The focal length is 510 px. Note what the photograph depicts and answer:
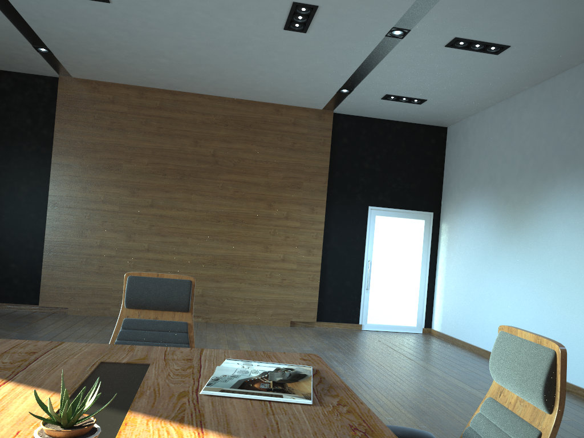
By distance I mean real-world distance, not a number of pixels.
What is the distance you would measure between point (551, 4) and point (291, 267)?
17.3ft

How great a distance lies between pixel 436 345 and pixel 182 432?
6.99m

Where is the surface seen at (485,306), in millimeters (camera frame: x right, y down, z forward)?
(2816, 936, 7370)

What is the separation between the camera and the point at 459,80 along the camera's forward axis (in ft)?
21.8

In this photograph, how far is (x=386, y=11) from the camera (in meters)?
4.94

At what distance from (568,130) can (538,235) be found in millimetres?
1303

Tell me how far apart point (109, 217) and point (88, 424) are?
23.9 feet

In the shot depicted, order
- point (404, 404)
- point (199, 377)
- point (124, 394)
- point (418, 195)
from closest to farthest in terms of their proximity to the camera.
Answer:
point (124, 394) → point (199, 377) → point (404, 404) → point (418, 195)

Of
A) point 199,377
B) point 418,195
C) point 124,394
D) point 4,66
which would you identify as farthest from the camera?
point 418,195

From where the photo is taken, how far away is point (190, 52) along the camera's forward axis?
6.47 m

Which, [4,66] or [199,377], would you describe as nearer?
[199,377]

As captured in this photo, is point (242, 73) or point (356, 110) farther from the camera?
point (356, 110)

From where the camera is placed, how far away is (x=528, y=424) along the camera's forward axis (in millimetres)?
1514

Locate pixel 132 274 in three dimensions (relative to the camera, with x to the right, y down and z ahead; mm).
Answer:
(-900, 179, 2852)

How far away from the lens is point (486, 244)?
746cm

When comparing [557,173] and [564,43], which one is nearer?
[564,43]

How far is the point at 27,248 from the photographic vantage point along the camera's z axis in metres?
7.93

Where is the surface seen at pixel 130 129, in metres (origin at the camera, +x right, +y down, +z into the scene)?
(-2.57, -1.81, 8.07)

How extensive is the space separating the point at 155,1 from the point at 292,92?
2968 mm

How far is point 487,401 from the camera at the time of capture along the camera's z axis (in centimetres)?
177

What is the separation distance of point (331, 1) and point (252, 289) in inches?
190

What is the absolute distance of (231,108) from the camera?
27.3 feet

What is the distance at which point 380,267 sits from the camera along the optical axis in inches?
350
